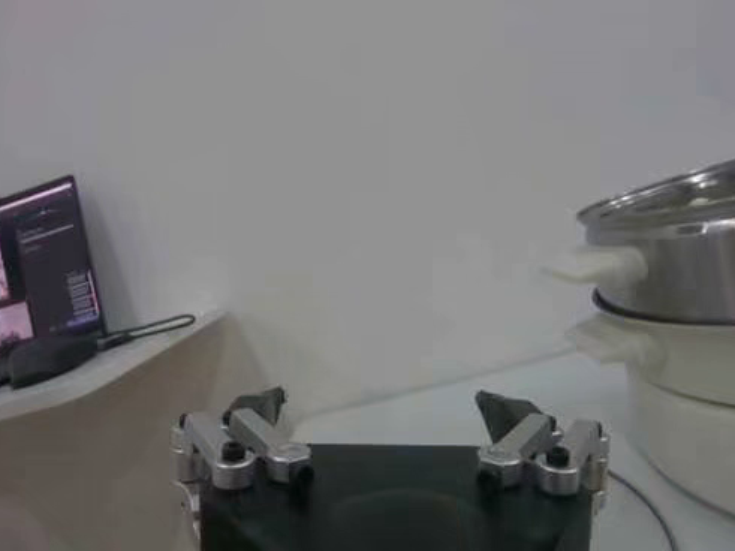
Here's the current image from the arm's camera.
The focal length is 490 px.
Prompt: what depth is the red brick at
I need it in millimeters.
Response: Not in frame.

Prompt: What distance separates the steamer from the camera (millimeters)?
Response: ~287 mm.

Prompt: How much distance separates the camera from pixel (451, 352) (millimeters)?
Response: ~733 mm.

